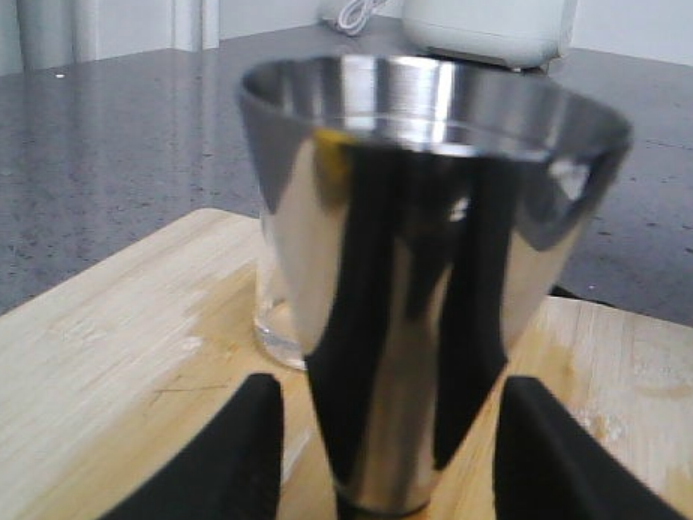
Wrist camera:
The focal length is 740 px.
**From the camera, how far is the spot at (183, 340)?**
Its depth is about 24.6 cm.

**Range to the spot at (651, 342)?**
About 27.1 cm from the camera.

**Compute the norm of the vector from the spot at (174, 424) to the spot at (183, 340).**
Somewhere around 4.3 cm.

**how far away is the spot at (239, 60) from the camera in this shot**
I'd estimate 76.5 cm.

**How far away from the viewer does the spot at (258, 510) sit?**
It's about 9.8 cm away.

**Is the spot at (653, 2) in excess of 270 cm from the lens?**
No

